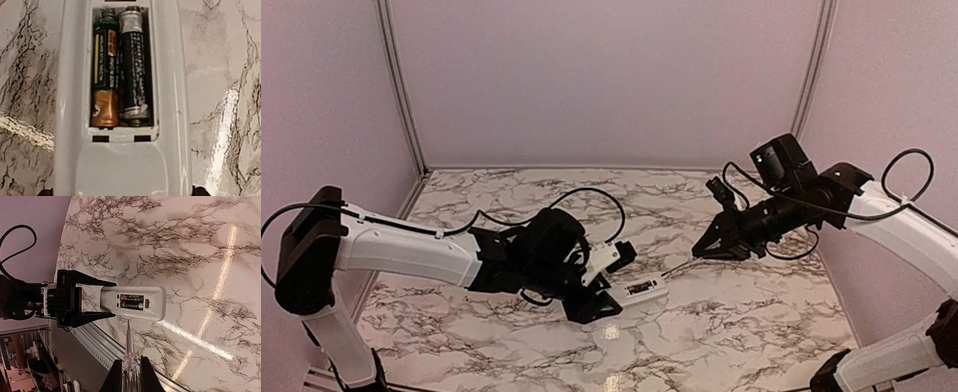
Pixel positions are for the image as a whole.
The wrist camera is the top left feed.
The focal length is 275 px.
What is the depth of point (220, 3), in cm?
24.6
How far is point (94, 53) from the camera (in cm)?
10.0
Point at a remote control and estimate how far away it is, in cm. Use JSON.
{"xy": [122, 184], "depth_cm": 8.0}
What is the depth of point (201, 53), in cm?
22.4
